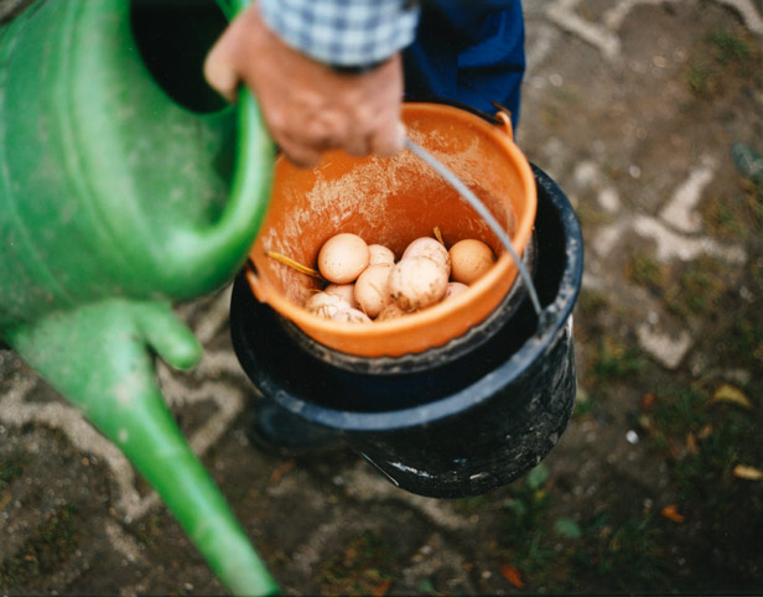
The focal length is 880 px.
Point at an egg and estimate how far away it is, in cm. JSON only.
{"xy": [418, 283], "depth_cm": 73.8}
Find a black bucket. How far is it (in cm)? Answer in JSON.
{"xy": [441, 387], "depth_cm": 73.0}
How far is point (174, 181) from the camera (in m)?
0.609
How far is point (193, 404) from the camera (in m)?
1.069
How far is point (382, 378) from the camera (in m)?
0.704
